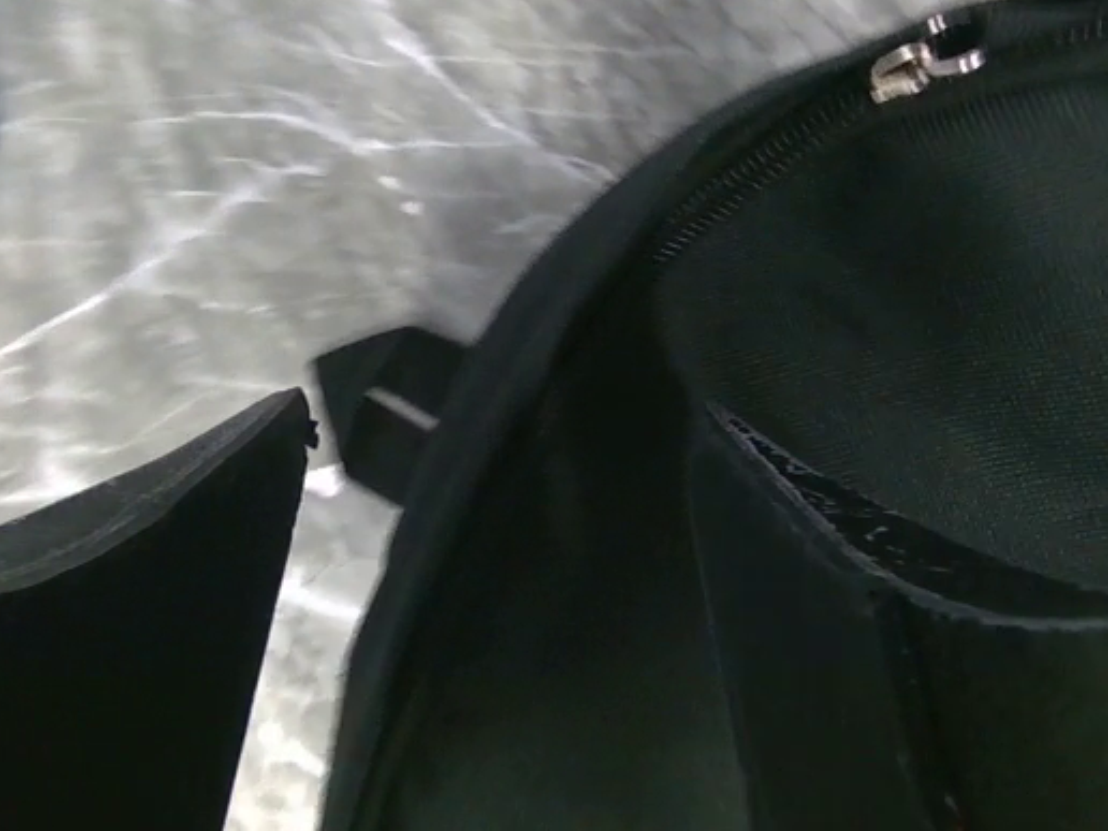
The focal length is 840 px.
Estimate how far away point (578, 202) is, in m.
0.250
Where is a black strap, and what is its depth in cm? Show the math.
Position in the image: (387, 385)
Edge pixels: (344, 467), (404, 327)
Span in pixels = √((404 − 344)² + (467 − 327)²) = 152 px
Physical span ≈ 4.9 cm
Depth = focal length × physical span / span in pixels = 840 × 4.9 / 152 = 27.1 cm
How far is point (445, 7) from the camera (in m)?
0.250
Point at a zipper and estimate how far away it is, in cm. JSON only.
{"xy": [969, 56], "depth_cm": 12.5}
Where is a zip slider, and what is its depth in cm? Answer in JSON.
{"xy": [911, 67], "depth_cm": 12.7}
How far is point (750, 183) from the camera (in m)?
0.137
